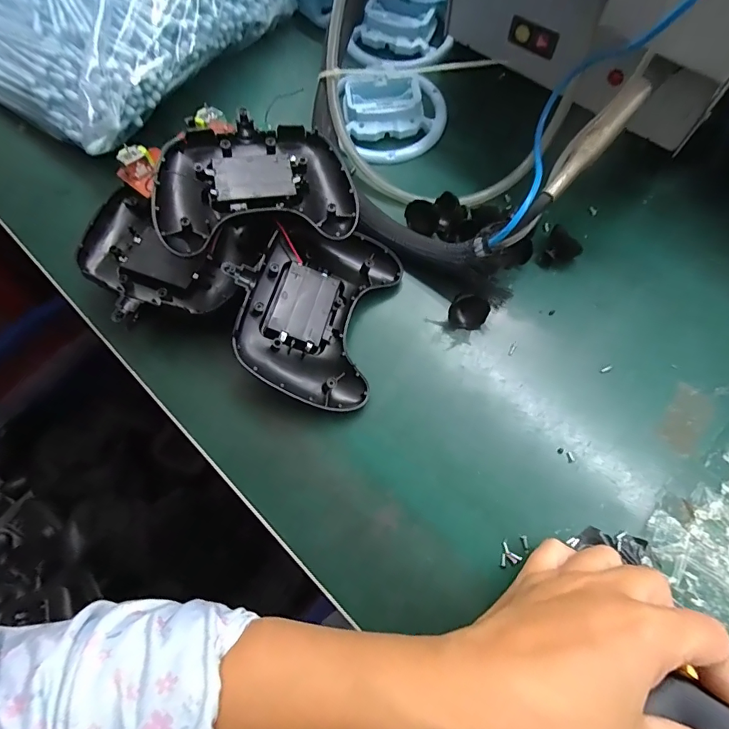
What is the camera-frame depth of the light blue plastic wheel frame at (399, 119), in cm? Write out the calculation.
Opposite edges: (342, 117), (447, 117)
True size across the line of sight ≈ 8.4 cm
Size in pixels = 447 − 342 = 105 px
Focal length ≈ 450 px
Distance from the camera = focal length × true size / size in pixels = 450 × 8.4 / 105 = 36.0 cm
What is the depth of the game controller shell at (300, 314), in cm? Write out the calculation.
Opposite edges: (356, 233), (309, 405)
True size across the line of sight ≈ 11.6 cm
Size in pixels = √((356 − 309)² + (405 − 233)²) = 178 px
Distance from the camera = focal length × true size / size in pixels = 450 × 11.6 / 178 = 29.3 cm
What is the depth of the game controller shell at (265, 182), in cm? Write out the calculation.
Opposite edges: (151, 198), (358, 198)
True size across the line of sight ≈ 13.7 cm
Size in pixels = 358 − 151 = 207 px
Distance from the camera = focal length × true size / size in pixels = 450 × 13.7 / 207 = 29.8 cm
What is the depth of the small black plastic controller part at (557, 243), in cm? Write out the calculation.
Opposite edges: (571, 235), (540, 266)
True size across the line of sight ≈ 3.1 cm
Size in pixels = √((571 − 540)² + (266 − 235)²) = 44 px
Distance from the camera = focal length × true size / size in pixels = 450 × 3.1 / 44 = 31.7 cm
